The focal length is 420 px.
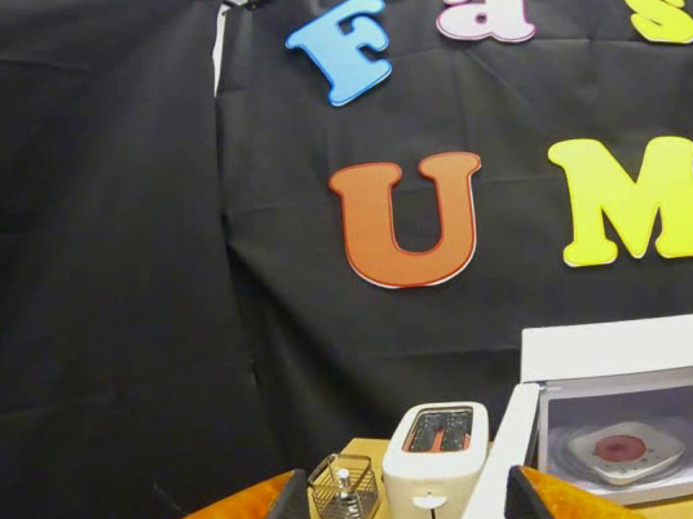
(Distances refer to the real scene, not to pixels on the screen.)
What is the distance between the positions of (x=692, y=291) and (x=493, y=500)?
2.371 ft

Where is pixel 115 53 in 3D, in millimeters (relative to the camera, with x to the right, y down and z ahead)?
(-524, -516, 692)

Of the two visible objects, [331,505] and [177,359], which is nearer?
[331,505]

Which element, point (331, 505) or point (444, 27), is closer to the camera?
point (331, 505)

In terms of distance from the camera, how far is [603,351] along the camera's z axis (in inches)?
16.19

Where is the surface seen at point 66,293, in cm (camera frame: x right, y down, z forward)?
(-49.7, 5.1, 60.4)

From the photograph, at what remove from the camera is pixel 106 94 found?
68.2cm

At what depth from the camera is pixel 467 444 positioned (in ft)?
1.31

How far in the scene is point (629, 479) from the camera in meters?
0.35

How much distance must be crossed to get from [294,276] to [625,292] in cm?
65.6

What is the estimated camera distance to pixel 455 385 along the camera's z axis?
0.73 meters

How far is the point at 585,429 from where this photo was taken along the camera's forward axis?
0.50 meters

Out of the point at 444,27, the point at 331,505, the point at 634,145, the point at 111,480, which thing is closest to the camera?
the point at 331,505

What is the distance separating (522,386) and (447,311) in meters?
0.38

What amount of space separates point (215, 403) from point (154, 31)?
952mm

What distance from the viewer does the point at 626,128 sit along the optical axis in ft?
2.17

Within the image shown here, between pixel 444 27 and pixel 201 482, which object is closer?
pixel 201 482

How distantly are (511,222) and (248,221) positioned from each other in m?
0.53

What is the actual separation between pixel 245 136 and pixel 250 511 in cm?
90.7

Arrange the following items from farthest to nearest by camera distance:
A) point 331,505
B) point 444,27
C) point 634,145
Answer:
point 444,27 → point 634,145 → point 331,505

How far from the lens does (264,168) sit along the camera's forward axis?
86.8cm

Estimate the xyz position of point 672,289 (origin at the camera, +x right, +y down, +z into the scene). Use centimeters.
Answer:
(62.7, 5.2, 61.8)

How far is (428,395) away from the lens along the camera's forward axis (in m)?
0.75
